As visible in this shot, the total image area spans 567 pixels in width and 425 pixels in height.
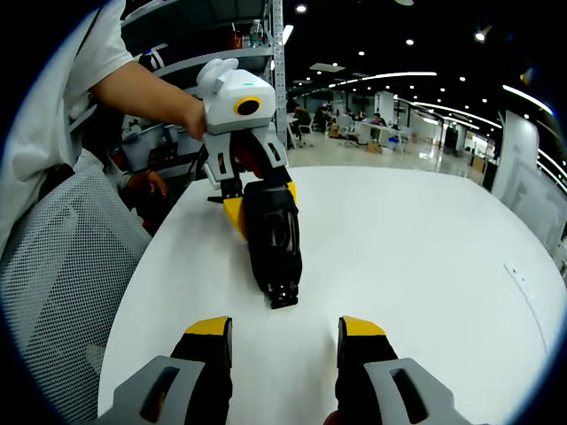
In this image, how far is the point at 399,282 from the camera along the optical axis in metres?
0.175

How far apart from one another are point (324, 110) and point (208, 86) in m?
5.874

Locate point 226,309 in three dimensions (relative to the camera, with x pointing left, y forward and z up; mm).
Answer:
(58, 160, -82)

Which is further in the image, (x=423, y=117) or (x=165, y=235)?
(x=423, y=117)

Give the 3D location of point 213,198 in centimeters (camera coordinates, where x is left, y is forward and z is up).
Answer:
(14.8, 35.5, 5.0)

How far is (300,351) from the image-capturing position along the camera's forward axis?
0.125 meters

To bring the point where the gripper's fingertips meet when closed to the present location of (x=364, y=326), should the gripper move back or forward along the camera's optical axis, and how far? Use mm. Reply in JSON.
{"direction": "back", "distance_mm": 39}

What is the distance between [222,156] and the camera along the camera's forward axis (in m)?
0.212

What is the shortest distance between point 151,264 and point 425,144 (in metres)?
6.024

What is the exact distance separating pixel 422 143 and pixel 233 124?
231.32 inches

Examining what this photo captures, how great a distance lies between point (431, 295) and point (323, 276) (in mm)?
129

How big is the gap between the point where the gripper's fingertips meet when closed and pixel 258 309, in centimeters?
5.1

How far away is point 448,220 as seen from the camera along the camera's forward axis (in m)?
0.269

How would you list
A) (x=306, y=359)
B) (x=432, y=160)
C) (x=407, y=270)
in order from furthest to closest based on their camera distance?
(x=432, y=160) > (x=407, y=270) > (x=306, y=359)

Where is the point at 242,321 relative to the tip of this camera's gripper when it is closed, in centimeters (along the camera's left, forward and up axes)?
(4.4, 2.4, -2.7)

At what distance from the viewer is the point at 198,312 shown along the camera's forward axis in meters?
0.155

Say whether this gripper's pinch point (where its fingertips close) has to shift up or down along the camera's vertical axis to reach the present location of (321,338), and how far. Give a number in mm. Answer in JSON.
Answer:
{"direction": "down", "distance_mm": 34}

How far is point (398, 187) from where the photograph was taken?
39.1 centimetres

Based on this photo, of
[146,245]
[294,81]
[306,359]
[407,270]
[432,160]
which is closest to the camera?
[306,359]

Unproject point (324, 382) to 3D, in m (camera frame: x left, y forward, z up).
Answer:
(-0.028, 0.101, -0.120)

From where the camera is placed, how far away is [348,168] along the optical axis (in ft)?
1.614

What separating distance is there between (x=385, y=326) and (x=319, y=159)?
331.3cm

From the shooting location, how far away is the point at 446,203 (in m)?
0.325

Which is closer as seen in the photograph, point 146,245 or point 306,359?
point 306,359

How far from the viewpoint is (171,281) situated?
185 millimetres

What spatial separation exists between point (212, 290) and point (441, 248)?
12.34 inches
